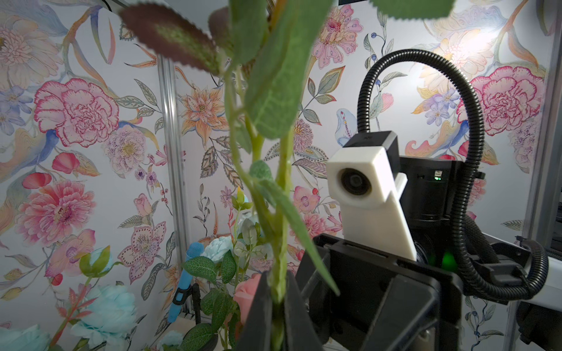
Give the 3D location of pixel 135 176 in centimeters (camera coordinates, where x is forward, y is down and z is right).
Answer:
(59.4, 1.6, -43.2)

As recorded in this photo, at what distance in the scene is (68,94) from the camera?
441mm

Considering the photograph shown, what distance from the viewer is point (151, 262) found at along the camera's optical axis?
2.118 feet

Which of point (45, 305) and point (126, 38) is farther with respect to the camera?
point (126, 38)

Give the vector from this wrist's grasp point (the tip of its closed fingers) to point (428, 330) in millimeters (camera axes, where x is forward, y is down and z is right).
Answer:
(1, 23, 73)

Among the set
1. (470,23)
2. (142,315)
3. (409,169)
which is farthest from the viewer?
(142,315)

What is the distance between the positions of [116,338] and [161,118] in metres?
0.623

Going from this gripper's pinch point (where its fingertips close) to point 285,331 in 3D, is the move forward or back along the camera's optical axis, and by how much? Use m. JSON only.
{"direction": "back", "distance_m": 0.025}

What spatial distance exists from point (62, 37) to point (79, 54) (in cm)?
3.6

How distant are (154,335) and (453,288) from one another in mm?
871

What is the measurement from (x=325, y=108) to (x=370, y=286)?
0.515m

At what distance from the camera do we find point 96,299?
0.205 meters

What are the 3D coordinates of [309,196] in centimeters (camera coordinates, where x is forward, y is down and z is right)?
(62.4, 7.4, 9.8)

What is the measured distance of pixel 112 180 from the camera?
532mm

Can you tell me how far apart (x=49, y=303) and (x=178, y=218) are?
14.02 inches

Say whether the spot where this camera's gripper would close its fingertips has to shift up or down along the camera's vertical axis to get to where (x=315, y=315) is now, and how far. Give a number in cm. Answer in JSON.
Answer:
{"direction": "down", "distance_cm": 4.3}

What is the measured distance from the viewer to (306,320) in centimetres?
6.5

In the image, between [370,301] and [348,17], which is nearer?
[370,301]

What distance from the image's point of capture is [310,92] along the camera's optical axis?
58.0 centimetres

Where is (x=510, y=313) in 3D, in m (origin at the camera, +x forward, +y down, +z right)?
(0.521, 0.354, 0.614)

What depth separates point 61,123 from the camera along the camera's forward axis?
16.90 inches

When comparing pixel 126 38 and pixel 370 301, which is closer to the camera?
pixel 370 301

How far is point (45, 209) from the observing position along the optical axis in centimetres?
40.6

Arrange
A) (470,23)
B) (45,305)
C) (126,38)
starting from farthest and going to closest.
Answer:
(126,38), (470,23), (45,305)

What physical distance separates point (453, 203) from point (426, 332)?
10.6 centimetres

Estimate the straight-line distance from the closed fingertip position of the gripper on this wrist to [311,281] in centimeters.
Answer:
3.8

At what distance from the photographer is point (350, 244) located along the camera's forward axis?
0.485 ft
